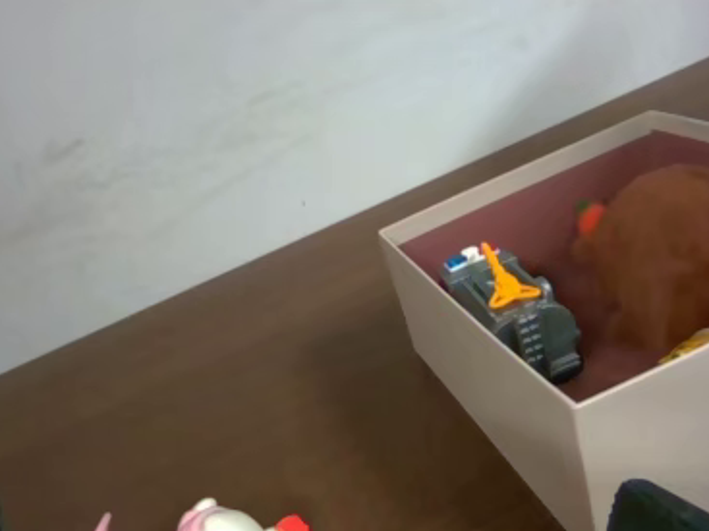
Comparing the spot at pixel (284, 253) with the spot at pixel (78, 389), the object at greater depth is the spot at pixel (284, 253).
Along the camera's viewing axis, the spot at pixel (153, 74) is 54.7 centimetres out.
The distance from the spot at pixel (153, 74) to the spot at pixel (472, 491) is 43.6 centimetres.
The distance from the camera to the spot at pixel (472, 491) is 30.8 centimetres.
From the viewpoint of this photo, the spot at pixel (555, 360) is 31.8 centimetres away.
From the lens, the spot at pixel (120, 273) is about 59.7 centimetres away.
